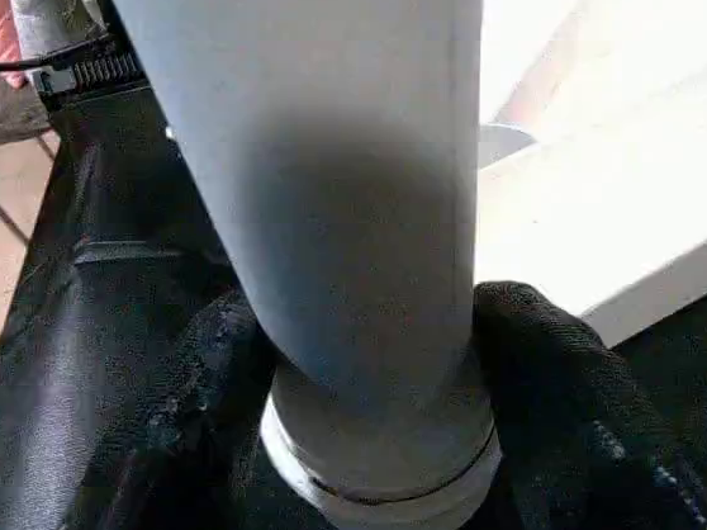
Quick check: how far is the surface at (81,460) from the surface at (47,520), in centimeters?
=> about 1.9 cm
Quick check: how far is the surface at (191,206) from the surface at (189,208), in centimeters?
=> about 0.2 cm
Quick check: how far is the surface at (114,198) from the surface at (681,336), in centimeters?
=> about 25.6 cm
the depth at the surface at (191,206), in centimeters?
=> about 24.5 cm
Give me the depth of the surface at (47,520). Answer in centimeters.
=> about 14.9 cm
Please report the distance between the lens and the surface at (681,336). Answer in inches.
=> about 6.4 in
